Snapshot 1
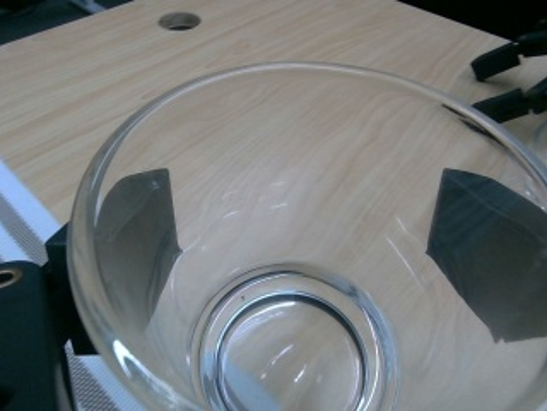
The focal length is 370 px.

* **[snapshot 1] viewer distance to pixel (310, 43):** 16.3 in
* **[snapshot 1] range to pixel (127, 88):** 13.8 in
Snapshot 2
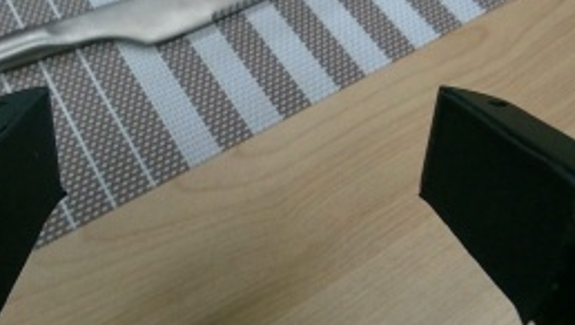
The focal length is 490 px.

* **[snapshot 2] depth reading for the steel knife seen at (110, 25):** 6.0 in
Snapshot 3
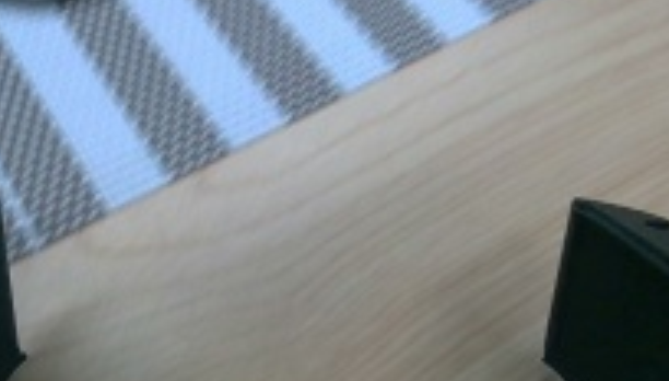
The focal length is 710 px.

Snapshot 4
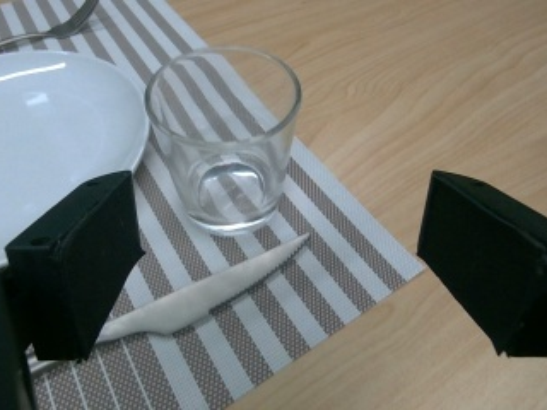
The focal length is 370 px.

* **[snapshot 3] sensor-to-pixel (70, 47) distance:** 4.9 in
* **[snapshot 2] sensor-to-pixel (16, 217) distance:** 3.0 in
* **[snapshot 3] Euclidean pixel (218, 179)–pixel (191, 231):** 0.4 in
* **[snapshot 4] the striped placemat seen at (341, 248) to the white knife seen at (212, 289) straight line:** 3.1 in
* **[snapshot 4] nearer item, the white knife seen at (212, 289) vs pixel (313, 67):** The white knife seen at (212, 289)
